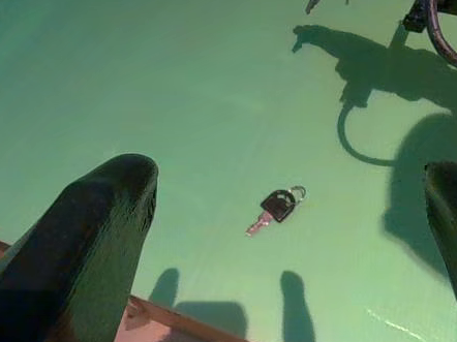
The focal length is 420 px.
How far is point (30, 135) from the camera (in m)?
0.358
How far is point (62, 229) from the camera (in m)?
0.066
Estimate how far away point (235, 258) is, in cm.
28.8
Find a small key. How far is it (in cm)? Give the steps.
Position in the image: (280, 203)
Opposite edges: (249, 235), (298, 186)
Size in the image = sqrt((298 - 249)^2 + (235 - 186)^2) = 69 px
Actual size ≈ 5.2 cm
Depth = focal length * actual size / size in the image = 420 * 5.2 / 69 = 31.7 cm
